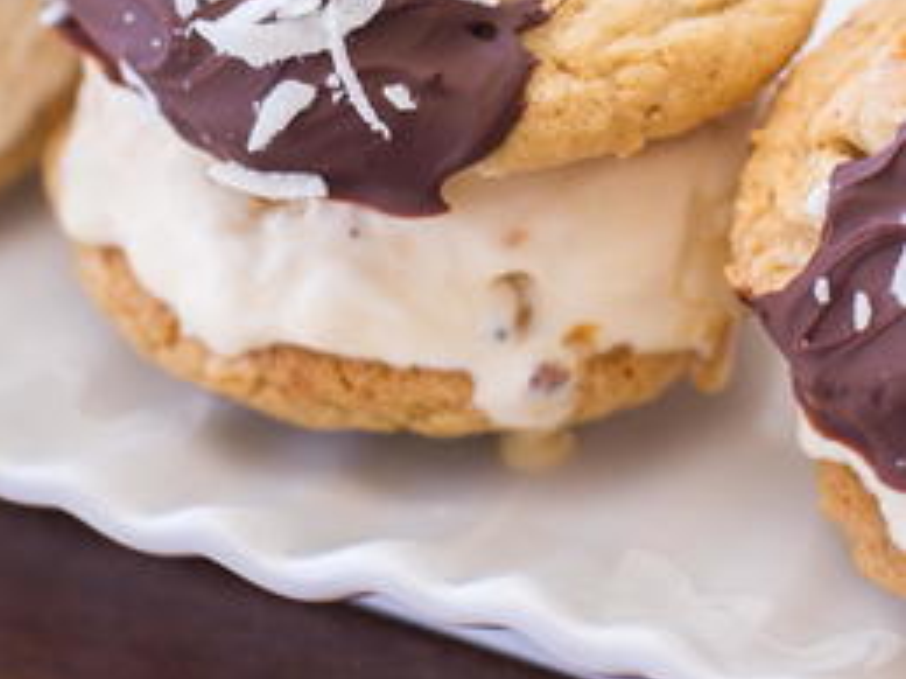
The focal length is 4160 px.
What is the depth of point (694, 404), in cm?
45.2
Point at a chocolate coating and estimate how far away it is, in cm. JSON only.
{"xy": [386, 50], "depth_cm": 41.7}
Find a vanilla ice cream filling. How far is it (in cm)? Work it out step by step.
Pixel: (428, 267)
Edges: (64, 225), (729, 295)
Apparent size = √((729 - 64)² + (295 - 225)²) = 669 px
Physical size ≈ 6.9 cm
Distance from the camera = focal length × physical size / apparent size = 4160 × 6.9 / 669 = 42.9 cm
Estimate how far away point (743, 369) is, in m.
0.457
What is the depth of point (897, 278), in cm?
39.6
